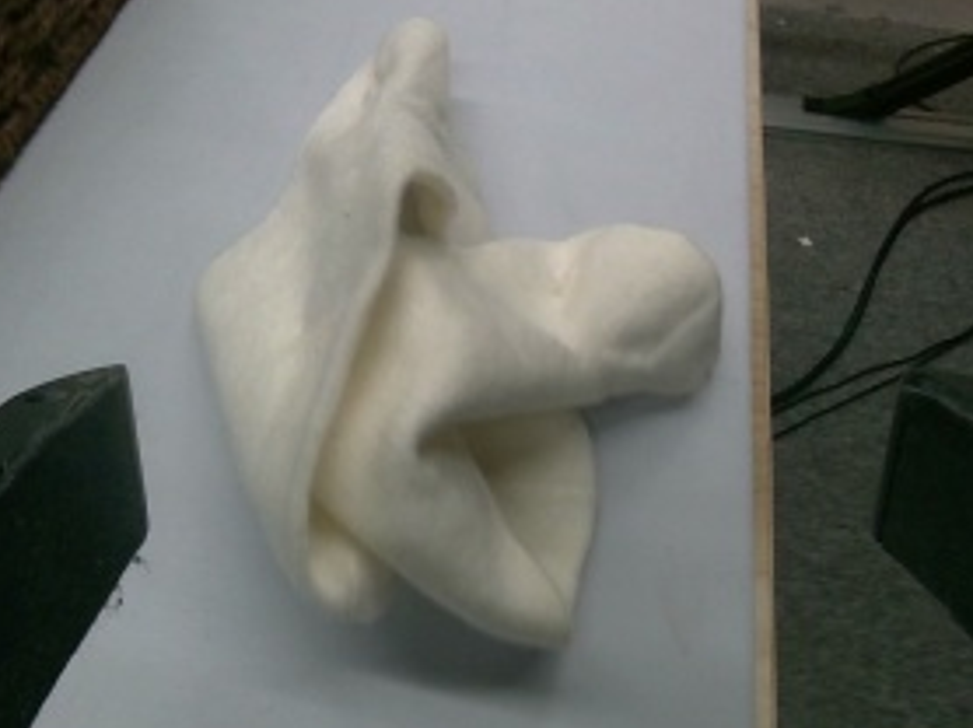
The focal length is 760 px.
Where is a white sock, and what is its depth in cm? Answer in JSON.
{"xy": [460, 390], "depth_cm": 12.2}
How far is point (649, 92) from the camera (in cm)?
22.4
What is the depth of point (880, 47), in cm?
121.6
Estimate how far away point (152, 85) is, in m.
0.24
